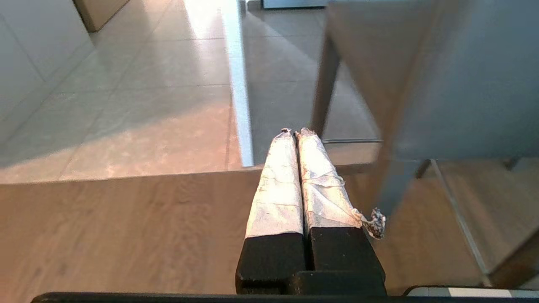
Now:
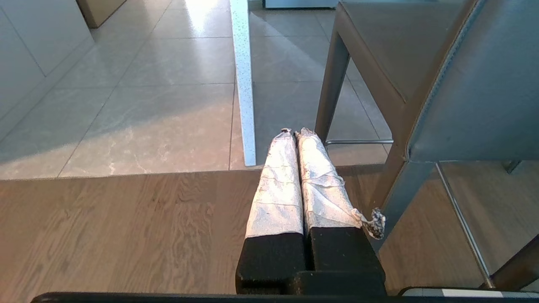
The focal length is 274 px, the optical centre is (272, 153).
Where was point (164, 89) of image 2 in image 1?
[162, 91]
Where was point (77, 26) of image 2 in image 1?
[76, 30]
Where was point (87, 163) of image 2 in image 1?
[86, 166]
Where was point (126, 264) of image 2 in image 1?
[124, 267]
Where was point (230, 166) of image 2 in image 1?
[227, 167]
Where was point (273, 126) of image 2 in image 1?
[270, 127]
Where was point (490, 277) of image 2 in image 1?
[488, 275]
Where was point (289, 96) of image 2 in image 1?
[287, 96]
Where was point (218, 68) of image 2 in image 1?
[216, 69]
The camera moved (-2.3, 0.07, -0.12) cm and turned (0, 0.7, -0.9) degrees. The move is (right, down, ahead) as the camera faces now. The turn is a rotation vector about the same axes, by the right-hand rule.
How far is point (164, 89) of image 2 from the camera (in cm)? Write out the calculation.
In image 1: (162, 91)
Lens distortion: small
With the camera's turn undone = (162, 91) rotated by (0, -0.7, 0.9) degrees = (159, 89)
Disparity in x = 159 - 164 = -5 px, too small to triangulate
Depth by eye ≈ 141.7 cm
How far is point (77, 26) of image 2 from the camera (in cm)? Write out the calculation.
In image 1: (76, 30)
Lens distortion: small
With the camera's turn undone = (76, 30) rotated by (0, -0.7, 0.9) degrees = (73, 26)
Disparity in x = 73 - 77 = -4 px, too small to triangulate
Depth by eye ≈ 162.6 cm
